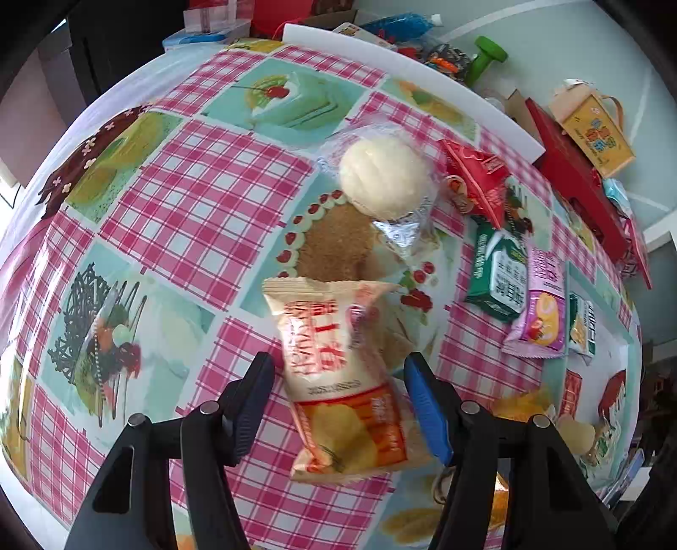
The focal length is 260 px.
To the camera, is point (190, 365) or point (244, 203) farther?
point (244, 203)

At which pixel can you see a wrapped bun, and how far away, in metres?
(382, 173), 0.136 metres

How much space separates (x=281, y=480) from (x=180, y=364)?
8.3 centimetres

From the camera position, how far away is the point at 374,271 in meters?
0.157

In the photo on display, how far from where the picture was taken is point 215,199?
14.6cm

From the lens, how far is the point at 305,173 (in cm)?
16.7

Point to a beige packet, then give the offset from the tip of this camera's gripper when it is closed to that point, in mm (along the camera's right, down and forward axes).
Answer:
(339,368), offset (1, -3, -26)

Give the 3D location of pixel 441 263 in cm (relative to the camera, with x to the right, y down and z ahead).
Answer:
(7.3, -1.9, 17.2)

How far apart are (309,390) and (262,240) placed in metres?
0.089

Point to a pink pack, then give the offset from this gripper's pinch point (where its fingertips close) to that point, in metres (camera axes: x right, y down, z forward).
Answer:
(542, 309), offset (0.152, -0.021, 0.018)

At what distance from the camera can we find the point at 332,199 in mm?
165

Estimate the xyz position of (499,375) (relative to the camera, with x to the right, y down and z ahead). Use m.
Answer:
(0.120, 0.063, 0.158)

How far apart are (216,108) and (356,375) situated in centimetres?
23.2

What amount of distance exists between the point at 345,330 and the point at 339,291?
1.8 centimetres

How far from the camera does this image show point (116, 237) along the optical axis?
4.92 inches

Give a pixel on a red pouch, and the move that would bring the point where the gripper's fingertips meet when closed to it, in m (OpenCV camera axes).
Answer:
[479,177], offset (0.098, -0.113, 0.017)

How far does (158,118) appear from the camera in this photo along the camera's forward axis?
0.153m

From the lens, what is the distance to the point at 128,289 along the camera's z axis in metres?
0.120

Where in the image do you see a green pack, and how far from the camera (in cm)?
[501, 270], 15.4 cm

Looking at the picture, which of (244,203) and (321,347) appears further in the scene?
(244,203)

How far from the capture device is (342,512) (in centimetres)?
10.9

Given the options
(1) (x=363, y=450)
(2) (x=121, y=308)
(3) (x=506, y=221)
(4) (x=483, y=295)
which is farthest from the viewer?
(3) (x=506, y=221)
